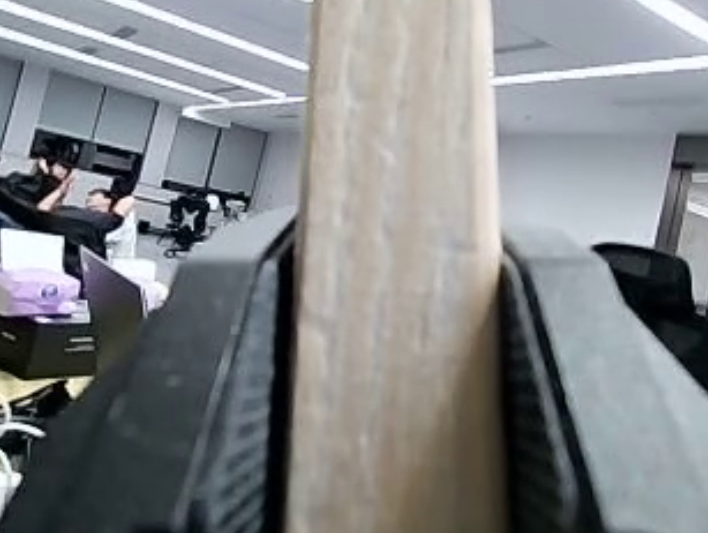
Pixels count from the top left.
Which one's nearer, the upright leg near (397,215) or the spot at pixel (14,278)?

The closer one is the upright leg near (397,215).

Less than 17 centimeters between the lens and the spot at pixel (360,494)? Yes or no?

Yes

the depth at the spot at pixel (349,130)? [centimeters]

Around 8.1 centimeters.

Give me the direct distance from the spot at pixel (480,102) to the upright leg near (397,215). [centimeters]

Around 1.8 centimeters.

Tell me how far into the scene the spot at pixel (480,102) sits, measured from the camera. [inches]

Close to 3.3 inches.

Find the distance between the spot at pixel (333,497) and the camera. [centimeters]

Approximately 7.4 centimeters.

